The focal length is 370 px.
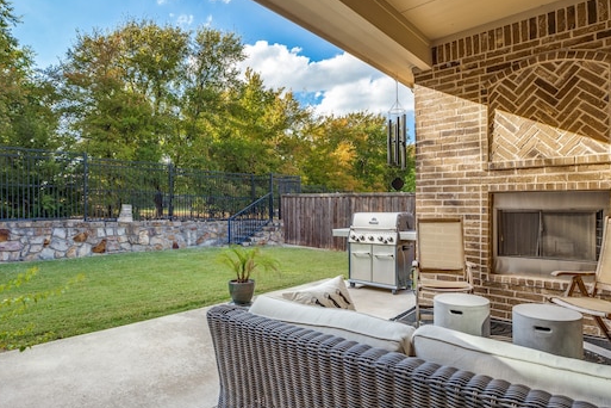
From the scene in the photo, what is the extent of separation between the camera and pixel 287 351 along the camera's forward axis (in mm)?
1322

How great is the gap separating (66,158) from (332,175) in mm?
10861

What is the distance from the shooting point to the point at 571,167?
131 inches

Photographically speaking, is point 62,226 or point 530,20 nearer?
point 530,20

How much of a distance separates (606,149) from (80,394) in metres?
4.30

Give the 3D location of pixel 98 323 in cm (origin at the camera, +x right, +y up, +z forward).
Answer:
(-184, -106, 337)

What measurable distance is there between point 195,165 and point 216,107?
2.38m

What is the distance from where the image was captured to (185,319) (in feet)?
11.7

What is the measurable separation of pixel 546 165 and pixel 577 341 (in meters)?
1.98

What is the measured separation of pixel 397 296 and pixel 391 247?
0.62 meters

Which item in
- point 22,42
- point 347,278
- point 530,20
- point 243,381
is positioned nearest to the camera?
point 243,381

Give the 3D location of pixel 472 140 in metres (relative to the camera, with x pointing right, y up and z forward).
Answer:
(1.74, 0.67, 3.89)

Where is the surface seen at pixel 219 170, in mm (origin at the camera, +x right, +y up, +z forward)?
(-3323, 1323, 14554)

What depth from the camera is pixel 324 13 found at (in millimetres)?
2929

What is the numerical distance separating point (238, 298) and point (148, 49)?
12800 millimetres

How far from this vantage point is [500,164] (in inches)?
146

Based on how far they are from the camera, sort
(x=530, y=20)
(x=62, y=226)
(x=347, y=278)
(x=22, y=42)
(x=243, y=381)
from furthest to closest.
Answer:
(x=22, y=42) → (x=62, y=226) → (x=347, y=278) → (x=530, y=20) → (x=243, y=381)

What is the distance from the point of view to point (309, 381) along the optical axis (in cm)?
128

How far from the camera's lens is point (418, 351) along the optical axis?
3.75 ft

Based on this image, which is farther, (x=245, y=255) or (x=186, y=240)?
(x=186, y=240)

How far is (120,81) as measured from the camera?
12.3m

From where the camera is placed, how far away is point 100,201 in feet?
27.4
